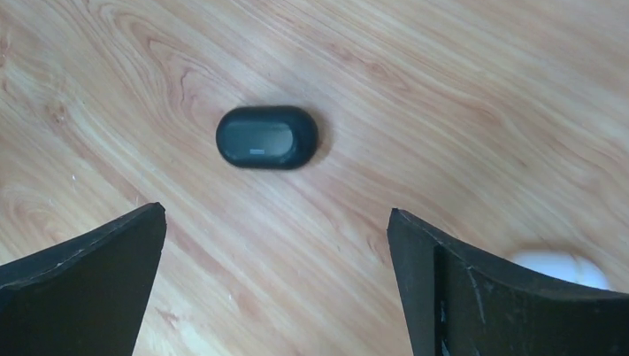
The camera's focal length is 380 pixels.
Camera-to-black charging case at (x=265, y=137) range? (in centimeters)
22

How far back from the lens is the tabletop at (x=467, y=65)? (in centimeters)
20

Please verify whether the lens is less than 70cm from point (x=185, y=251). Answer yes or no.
Yes.

